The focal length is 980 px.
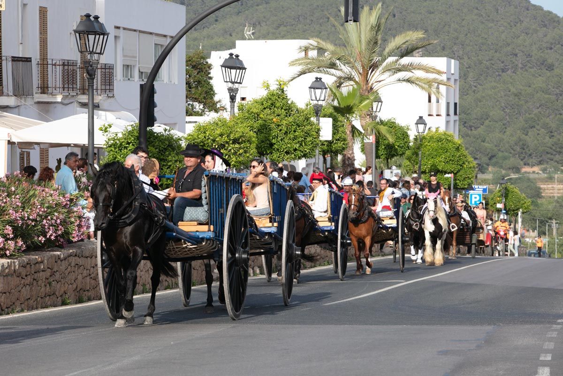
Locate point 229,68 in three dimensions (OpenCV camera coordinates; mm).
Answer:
(-1290, -2970, 24406)

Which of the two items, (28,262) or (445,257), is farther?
(445,257)

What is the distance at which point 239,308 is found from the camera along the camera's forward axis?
12.0m

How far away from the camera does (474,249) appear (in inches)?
1367

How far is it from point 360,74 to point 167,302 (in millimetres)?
25713

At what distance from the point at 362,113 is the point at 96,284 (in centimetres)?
2448

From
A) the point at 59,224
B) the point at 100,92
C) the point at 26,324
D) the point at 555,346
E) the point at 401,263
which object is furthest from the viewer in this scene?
the point at 100,92

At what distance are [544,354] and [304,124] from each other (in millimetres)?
24403

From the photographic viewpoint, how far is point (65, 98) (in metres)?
31.1

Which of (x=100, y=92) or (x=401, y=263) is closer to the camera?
(x=401, y=263)

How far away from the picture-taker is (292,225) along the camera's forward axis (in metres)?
13.6

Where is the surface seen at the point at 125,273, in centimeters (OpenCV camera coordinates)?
(-173, 95, 1092)

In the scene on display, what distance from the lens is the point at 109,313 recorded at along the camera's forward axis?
11.1m

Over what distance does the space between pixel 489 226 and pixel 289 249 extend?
3994 centimetres

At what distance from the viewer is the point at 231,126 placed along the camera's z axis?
979 inches

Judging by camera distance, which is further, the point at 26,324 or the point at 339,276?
the point at 339,276

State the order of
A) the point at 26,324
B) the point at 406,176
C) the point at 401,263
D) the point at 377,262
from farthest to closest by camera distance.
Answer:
the point at 406,176
the point at 377,262
the point at 401,263
the point at 26,324

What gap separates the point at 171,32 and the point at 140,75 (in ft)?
10.8

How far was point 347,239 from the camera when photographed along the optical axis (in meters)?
18.7

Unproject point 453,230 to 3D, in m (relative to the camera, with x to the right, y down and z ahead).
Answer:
(4.98, 1.21, 28.31)

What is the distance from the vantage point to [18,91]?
94.2ft

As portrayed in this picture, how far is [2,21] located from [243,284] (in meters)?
18.5

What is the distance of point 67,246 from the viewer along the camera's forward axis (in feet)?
49.3
